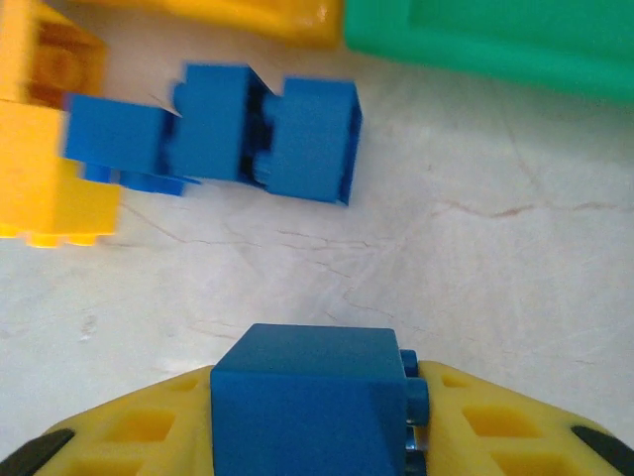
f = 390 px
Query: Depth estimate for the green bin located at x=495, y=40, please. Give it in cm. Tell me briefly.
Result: Close to 8.2cm.
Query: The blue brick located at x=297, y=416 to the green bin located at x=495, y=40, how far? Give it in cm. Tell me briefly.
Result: approx 8.7cm
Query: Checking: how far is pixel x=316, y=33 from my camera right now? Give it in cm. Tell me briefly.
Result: 9.8cm from the camera.
